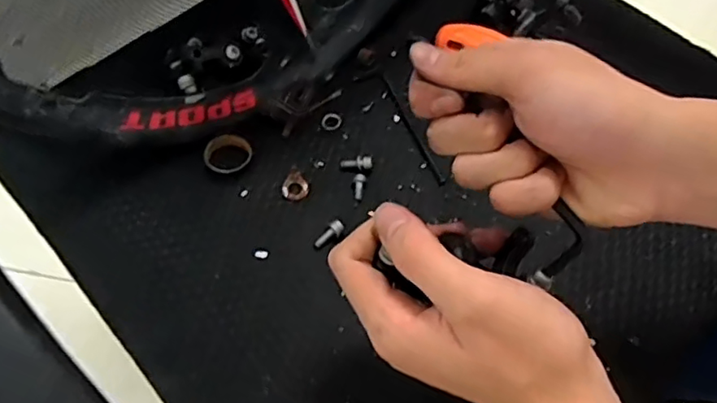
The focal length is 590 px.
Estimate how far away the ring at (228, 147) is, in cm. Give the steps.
Endpoints: (202, 154), (253, 154)
Real size ≈ 3.5 cm
Size in the image = 253 − 202 = 51 px
Depth = focal length × real size / size in the image = 590 × 3.5 / 51 = 40.5 cm
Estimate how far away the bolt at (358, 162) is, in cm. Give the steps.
Endpoints: (339, 162), (372, 162)
Real size ≈ 2.3 cm
Size in the image = 372 − 339 = 33 px
Depth = focal length × real size / size in the image = 590 × 2.3 / 33 = 41.1 cm
